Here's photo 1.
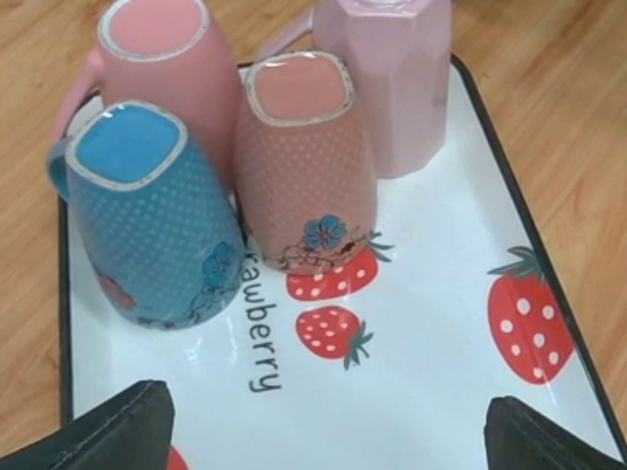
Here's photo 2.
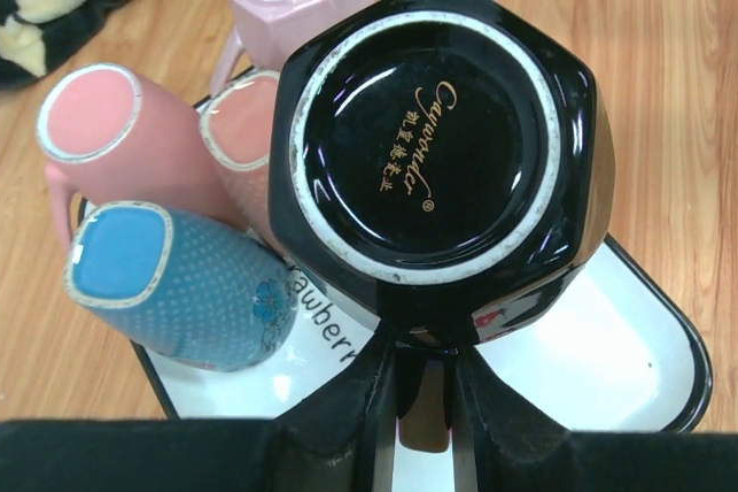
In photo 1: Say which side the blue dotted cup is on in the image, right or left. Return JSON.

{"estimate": "left"}

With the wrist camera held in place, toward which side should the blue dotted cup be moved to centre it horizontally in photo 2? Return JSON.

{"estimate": "right"}

